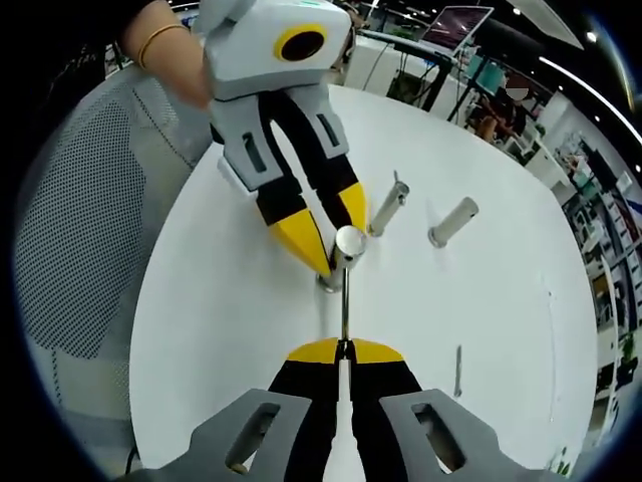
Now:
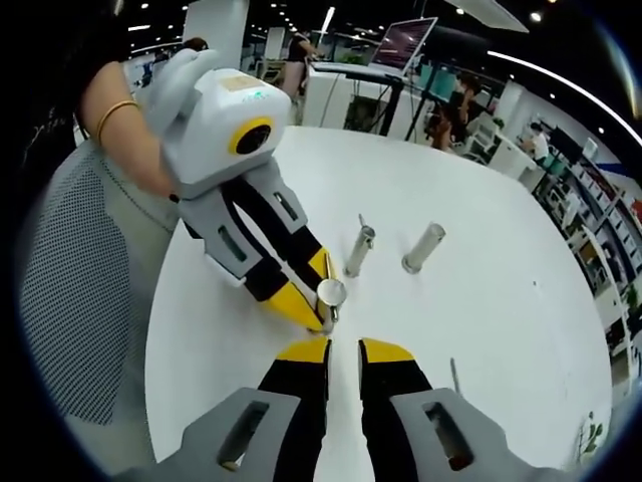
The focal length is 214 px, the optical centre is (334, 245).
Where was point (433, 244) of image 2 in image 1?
[464, 220]
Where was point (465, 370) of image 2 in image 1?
[470, 362]
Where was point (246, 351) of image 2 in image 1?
[249, 295]
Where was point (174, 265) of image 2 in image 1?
[190, 199]
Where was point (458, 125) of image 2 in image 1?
[503, 123]
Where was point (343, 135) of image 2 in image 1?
[386, 101]
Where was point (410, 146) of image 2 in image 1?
[452, 126]
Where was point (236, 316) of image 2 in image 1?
[245, 256]
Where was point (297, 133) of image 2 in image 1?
[339, 91]
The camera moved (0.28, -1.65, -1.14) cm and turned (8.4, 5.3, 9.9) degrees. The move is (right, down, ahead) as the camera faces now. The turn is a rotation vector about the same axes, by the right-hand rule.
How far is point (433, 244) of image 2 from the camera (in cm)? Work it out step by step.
Match in image 1: (464, 220)
Lens distortion: too large to triangulate
Depth by eye ≈ 20.2 cm
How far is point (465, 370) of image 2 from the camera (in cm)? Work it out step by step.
Match in image 1: (470, 362)
Lens distortion: too large to triangulate
Depth by eye ≈ 16.5 cm
